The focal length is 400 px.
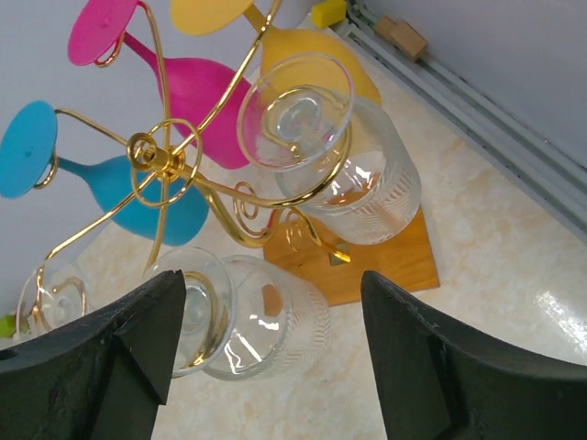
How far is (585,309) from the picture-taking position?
1.280ft

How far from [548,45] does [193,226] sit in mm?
364

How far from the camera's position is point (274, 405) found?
0.503 meters

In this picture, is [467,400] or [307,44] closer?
[467,400]

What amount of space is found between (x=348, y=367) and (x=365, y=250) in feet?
0.461

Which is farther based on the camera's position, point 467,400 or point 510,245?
point 510,245

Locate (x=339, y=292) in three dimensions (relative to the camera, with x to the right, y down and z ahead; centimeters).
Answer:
(5.5, 8.8, 48.3)

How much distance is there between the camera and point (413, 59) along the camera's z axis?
55.5cm

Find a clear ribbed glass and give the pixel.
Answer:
(267,316)

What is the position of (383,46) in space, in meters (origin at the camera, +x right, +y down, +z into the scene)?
(0.131, -0.253, 0.582)

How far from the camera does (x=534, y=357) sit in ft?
0.247

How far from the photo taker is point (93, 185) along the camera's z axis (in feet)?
1.075

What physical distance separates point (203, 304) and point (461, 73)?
18.95 inches

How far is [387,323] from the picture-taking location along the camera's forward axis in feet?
0.374

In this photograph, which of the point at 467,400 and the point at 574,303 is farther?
the point at 574,303

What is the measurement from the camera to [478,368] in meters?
0.064

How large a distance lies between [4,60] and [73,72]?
3.03 inches

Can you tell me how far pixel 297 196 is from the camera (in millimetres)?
179
